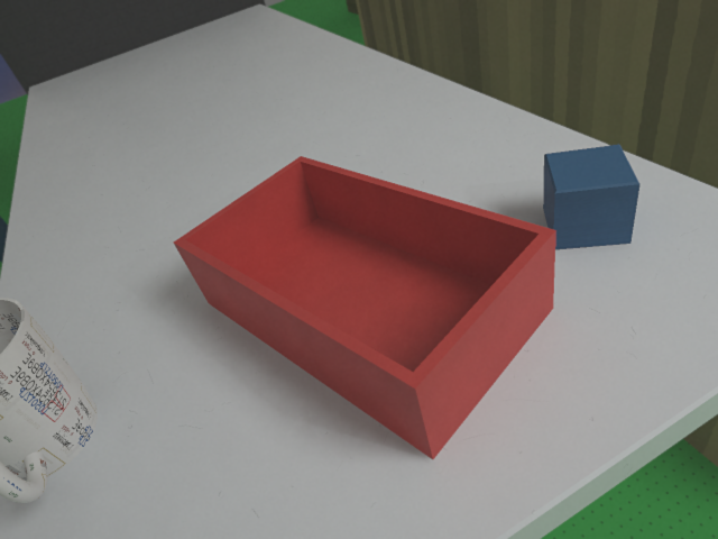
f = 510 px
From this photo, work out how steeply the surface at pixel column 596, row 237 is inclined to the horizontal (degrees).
90°.
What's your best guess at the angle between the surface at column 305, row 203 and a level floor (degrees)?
90°.
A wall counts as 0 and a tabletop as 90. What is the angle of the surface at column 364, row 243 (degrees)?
89°.
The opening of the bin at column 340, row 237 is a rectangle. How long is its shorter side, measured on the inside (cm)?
11.2 centimetres.
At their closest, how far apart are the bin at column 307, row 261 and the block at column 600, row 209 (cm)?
4.9 centimetres.
